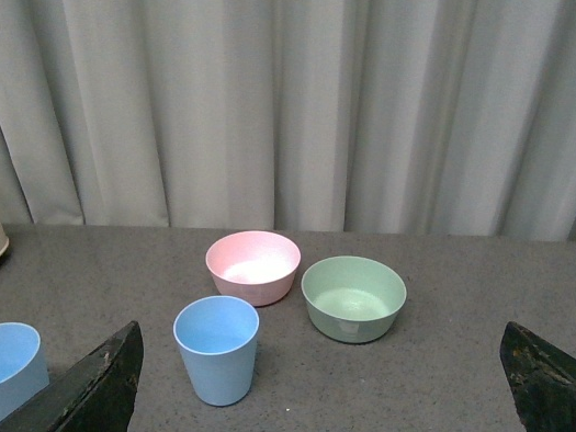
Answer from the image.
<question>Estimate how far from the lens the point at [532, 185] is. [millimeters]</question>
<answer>700 mm.</answer>
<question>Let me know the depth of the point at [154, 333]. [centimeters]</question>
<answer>49.2 cm.</answer>
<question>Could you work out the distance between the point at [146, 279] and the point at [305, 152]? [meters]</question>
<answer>0.292 m.</answer>
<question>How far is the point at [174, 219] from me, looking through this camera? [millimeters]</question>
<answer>722 mm.</answer>
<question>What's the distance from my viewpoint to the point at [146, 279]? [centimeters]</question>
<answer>58.2 cm.</answer>
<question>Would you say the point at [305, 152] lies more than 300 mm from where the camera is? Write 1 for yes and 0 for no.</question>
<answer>1</answer>
